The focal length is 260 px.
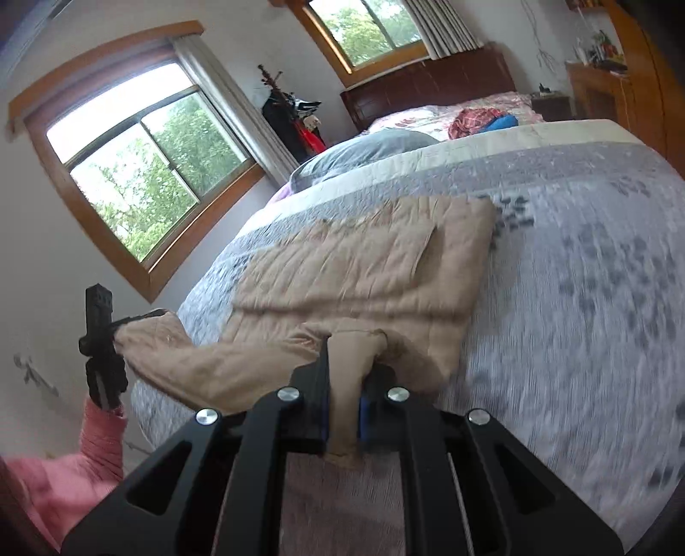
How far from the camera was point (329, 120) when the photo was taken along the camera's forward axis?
2.624 metres

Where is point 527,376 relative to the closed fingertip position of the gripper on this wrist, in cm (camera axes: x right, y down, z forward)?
(17.3, 5.4, 6.4)

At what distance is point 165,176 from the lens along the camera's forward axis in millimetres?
1487

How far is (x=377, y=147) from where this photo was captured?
101.8 cm

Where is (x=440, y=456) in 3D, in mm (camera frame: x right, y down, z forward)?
(23, 42, 50)

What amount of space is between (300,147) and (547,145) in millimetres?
2363

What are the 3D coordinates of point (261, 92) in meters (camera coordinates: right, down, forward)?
(-0.795, -1.823, 1.957)

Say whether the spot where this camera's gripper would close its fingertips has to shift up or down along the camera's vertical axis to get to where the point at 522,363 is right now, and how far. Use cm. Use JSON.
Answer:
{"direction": "down", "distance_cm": 4.4}

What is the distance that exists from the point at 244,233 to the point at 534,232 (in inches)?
37.99

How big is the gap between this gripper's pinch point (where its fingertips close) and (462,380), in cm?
16.6

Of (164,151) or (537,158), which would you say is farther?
(164,151)

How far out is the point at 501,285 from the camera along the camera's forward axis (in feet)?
0.900

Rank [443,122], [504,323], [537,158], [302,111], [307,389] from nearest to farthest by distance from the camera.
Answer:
1. [307,389]
2. [504,323]
3. [537,158]
4. [443,122]
5. [302,111]

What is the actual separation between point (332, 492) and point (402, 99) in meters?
2.901

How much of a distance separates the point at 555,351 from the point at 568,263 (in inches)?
4.71

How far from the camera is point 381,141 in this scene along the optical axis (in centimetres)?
102.1

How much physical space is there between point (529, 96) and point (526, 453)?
2.782 meters

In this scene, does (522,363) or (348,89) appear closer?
(522,363)

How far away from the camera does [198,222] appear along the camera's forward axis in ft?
5.313

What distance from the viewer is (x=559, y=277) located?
231 millimetres

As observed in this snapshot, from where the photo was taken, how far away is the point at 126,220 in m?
1.240

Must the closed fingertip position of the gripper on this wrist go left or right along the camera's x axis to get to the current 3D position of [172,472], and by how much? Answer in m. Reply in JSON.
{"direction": "left", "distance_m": 0.046}

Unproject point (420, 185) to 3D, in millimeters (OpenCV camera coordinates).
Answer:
(168, -210, 532)

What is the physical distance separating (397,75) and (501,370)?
2.796 m

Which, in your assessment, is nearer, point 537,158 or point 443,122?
point 537,158

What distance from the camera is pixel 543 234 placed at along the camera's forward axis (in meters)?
0.280

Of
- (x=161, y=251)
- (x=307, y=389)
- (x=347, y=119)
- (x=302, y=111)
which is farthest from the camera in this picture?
(x=347, y=119)
